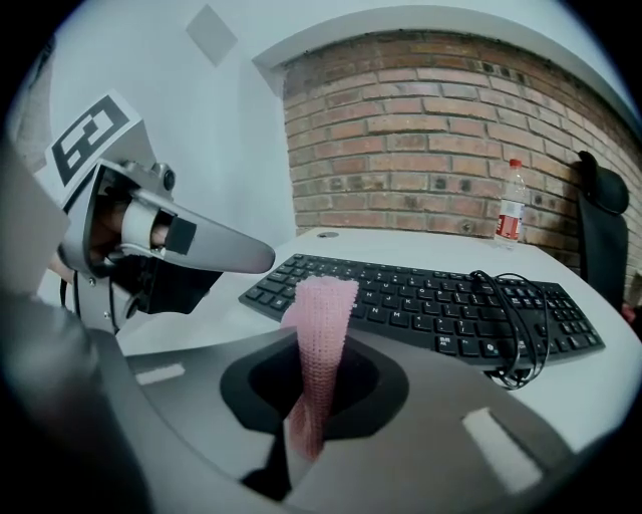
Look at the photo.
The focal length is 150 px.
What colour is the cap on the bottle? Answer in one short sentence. The bottle's cap is red.
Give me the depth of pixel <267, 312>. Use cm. 14.6 cm
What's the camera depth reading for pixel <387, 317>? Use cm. 12.0 cm
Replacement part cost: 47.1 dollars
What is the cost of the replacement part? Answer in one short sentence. The replacement part costs 47.1 dollars.
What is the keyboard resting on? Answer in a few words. A white desk or table
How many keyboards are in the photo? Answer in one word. One
